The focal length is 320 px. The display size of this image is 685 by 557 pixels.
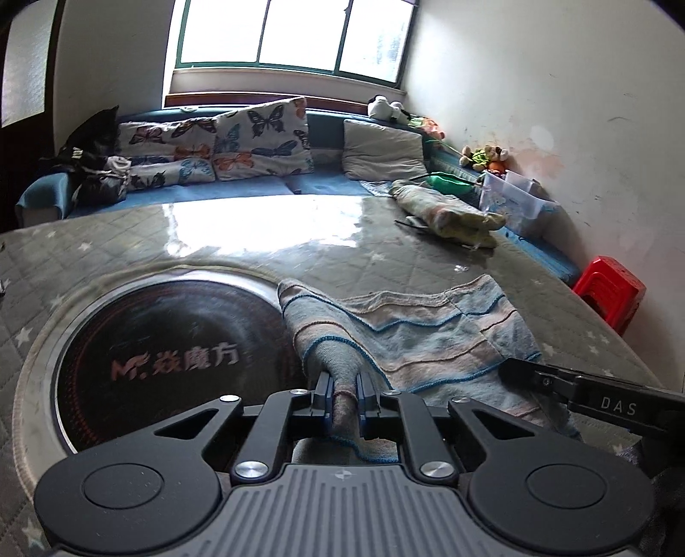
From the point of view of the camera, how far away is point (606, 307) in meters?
1.048

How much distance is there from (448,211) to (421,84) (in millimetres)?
2659

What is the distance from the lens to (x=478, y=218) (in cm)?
49.4

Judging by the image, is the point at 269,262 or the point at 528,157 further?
the point at 528,157

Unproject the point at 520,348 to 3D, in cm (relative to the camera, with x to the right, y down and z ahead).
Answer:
(13.0, 3.6, 20.5)

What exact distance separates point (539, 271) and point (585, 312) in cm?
12.0

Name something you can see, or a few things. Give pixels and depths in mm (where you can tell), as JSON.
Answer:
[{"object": "round black panel", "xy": [171, 343], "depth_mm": 246}, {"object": "clear storage box", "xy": [514, 197]}, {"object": "red stool", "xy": [612, 291], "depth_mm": 1011}]

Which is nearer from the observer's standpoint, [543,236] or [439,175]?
[543,236]

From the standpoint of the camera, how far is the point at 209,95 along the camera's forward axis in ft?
5.663

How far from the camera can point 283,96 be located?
6.635ft

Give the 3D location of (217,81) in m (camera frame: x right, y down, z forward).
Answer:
(-0.992, -1.711, 1.905)

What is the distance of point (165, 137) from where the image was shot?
1368 mm

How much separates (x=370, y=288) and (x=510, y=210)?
5.257 feet

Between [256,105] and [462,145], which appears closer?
[256,105]

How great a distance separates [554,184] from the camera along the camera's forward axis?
1.493 meters

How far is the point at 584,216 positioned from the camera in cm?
134.9

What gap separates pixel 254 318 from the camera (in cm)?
29.1

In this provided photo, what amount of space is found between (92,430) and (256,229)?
0.333m
